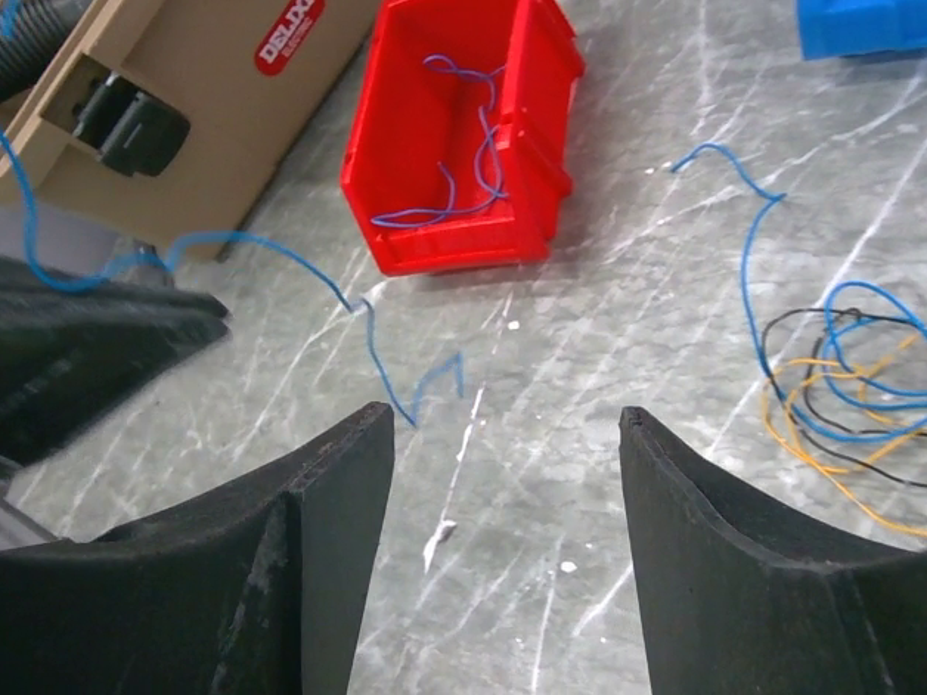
Prompt: Compute the lateral displacement of the blue bin at x=858, y=21 from the center of the fingertips. In cm, please. Tell me briefly.
Response: Best guess: 15.9 cm to the right.

Prompt: Tell me how much farther the gripper must advance to line up with the blue bin at x=858, y=21. In cm, please. Tell me briefly.
Response: About 22.2 cm.

Prompt: How far left/right must the TCP travel to sit in line with the red bin at x=418, y=18? In cm, please. Tell me briefly.
Response: 6.9 cm to the left, approximately.

Prompt: How far past the fingertips, in the pointing direction, is the red bin at x=418, y=18? In cm, please. Tell me briefly.
Response: Approx. 35.4 cm.

